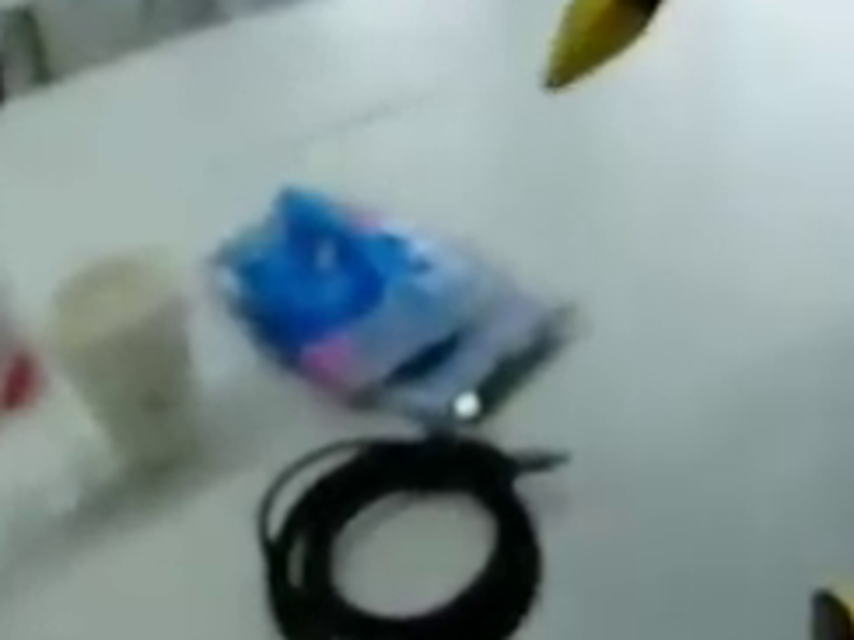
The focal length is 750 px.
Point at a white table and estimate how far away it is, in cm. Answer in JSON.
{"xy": [782, 246], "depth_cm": 41.5}
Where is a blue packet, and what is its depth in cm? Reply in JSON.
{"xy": [386, 306], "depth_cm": 35.1}
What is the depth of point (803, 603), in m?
0.225
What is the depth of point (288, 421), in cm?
35.6
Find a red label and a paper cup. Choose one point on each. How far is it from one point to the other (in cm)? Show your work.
Red label: at (15, 382), depth ≈ 28.2 cm
Paper cup: at (131, 358), depth ≈ 30.4 cm
Difference in the image plane ≈ 4.7 cm
Depth difference = 30.4 - 28.2 = 2.2 cm
Distance = √(difference in the image plane² + depth difference²) = √(4.7² + 2.2²) = 5.2 cm
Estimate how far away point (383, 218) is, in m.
0.514
